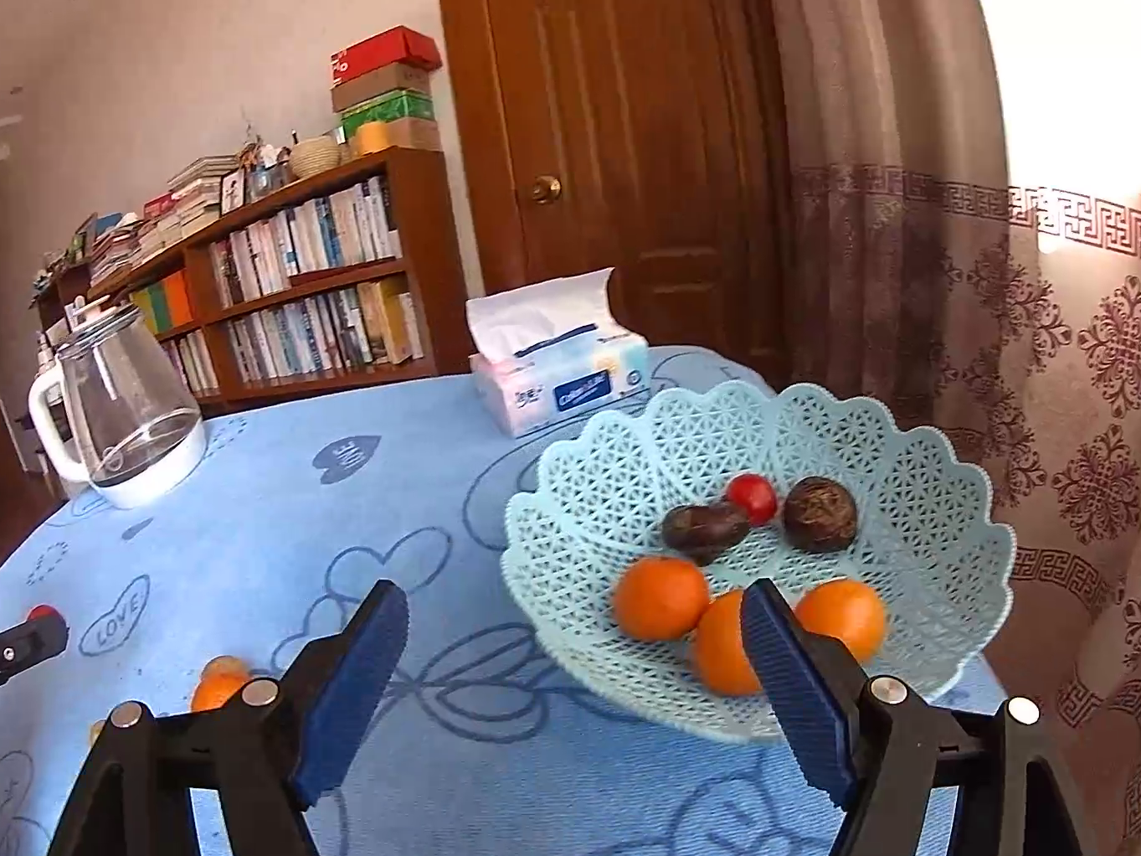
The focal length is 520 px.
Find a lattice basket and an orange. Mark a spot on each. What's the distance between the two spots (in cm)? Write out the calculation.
Lattice basket: pixel (931, 552), depth ≈ 18.7 cm
Orange: pixel (660, 597), depth ≈ 18.7 cm
Offset in the image plane ≈ 12.8 cm
Depth offset = 18.7 − 18.7 = 0.0 cm
Total distance = √(offset in the image plane² + depth offset²) = √(12.8² + 0.0²) = 12.8 cm
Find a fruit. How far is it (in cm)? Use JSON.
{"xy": [716, 646], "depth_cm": 16.7}
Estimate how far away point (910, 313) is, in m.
0.670
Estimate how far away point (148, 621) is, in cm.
23.8
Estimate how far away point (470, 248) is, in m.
1.245
